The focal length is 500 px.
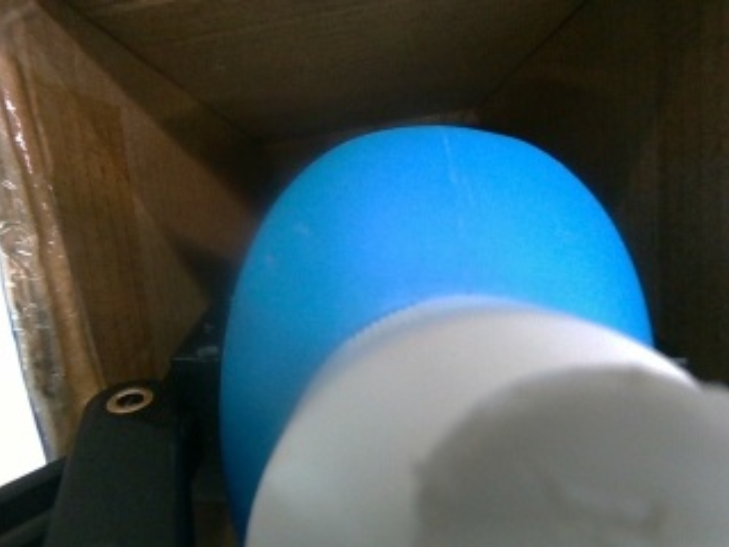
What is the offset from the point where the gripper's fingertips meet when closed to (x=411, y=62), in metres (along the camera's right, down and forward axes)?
(0.004, -0.058, 0.005)

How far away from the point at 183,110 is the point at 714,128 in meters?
0.100

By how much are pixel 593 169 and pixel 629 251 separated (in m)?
0.020

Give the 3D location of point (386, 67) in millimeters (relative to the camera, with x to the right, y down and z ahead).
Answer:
(5, -50, 119)

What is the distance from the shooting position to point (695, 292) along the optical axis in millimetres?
81

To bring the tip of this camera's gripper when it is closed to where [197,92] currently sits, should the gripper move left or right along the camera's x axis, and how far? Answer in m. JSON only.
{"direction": "left", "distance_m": 0.046}

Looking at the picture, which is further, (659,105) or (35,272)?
(659,105)

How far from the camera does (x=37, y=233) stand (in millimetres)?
60

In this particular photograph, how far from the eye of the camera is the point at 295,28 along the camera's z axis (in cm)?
8.9

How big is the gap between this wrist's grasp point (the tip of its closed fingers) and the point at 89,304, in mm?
65

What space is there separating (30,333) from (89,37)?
0.149ft

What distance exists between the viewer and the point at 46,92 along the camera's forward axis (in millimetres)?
63

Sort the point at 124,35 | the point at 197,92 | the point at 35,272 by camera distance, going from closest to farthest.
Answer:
the point at 35,272
the point at 124,35
the point at 197,92

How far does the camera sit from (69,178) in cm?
6.6

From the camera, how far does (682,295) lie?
7.8cm

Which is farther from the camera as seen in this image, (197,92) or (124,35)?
(197,92)

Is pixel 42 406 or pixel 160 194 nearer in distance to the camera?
pixel 42 406

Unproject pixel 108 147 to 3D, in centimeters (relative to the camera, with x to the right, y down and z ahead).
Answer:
(-4.1, -2.0, 7.7)

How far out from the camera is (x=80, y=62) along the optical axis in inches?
2.82

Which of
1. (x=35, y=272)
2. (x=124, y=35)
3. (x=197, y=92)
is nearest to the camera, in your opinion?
(x=35, y=272)

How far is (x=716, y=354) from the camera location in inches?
2.98

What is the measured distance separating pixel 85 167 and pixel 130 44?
2.7 centimetres

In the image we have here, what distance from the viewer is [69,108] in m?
0.068

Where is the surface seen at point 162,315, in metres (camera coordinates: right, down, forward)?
(-0.034, 0.007, 0.083)

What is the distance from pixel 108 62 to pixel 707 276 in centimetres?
10.2

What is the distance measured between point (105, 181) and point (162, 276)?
19 millimetres
